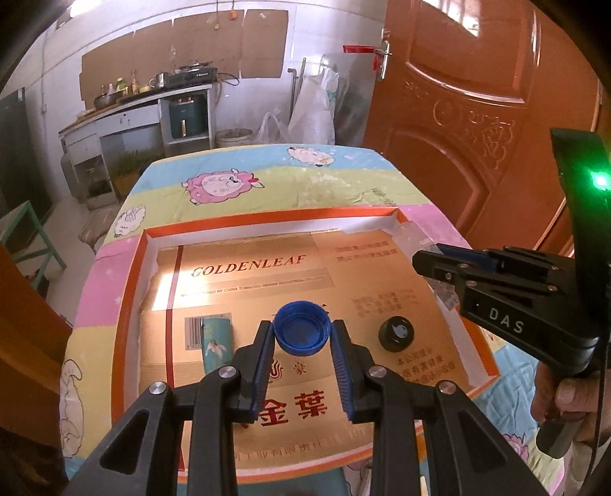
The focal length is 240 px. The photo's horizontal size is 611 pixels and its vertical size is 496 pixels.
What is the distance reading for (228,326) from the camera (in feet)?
0.550

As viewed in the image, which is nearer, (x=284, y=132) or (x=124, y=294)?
(x=124, y=294)

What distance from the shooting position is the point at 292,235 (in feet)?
0.848

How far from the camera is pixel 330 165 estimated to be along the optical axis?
41.6 centimetres

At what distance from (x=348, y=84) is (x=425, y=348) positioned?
167.3 cm

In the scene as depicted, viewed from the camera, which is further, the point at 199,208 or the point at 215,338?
the point at 199,208

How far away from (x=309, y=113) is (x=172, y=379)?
4.529ft

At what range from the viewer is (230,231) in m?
0.239

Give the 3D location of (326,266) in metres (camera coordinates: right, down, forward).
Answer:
(0.023, -0.001, 0.231)

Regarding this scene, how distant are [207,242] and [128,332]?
129 mm

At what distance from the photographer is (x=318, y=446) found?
127mm

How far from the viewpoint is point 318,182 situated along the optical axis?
0.358 m

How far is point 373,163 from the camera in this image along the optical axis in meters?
0.455

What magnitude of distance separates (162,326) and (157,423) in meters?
0.145

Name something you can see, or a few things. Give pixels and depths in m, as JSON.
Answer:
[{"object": "tray", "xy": [133, 290], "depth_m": 0.169}, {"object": "lighter", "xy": [218, 339], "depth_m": 0.157}, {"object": "cap", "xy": [303, 327], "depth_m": 0.120}, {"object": "small lid", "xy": [397, 332], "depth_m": 0.175}]

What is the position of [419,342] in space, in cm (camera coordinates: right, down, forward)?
(10.5, 6.8, 18.5)

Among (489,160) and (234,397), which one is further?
(489,160)

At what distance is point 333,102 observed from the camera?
1108 millimetres
